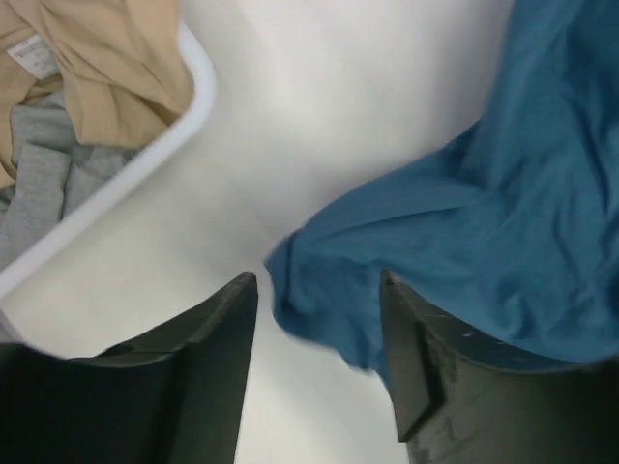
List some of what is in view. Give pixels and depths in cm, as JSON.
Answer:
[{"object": "dark teal t-shirt", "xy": [503, 222], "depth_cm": 32.7}, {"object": "white plastic basket", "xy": [127, 174], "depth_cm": 24.4}, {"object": "grey shirt", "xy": [48, 185], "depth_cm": 30.7}, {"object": "tan shirt", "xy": [98, 58], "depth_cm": 27.4}]

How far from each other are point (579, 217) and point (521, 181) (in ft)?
0.186

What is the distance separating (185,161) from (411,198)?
8.05 inches

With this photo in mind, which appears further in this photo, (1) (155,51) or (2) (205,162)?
(2) (205,162)

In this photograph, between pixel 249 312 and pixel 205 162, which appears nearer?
pixel 249 312

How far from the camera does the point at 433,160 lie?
1.063ft

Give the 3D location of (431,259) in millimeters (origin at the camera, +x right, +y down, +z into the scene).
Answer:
(101, 23, 324)

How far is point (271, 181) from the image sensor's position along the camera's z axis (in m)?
0.343

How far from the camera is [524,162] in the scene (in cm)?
32.3

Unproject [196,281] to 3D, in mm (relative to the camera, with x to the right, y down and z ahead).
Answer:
(-110, 46, 354)

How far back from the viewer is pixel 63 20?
26.4cm

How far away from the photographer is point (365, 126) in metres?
0.336

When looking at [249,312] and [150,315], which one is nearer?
[249,312]

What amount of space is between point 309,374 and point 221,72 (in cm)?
29.0

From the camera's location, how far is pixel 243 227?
1.141 ft

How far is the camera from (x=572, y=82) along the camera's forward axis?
314mm

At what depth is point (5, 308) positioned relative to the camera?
0.364 m

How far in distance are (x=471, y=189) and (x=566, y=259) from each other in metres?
0.111
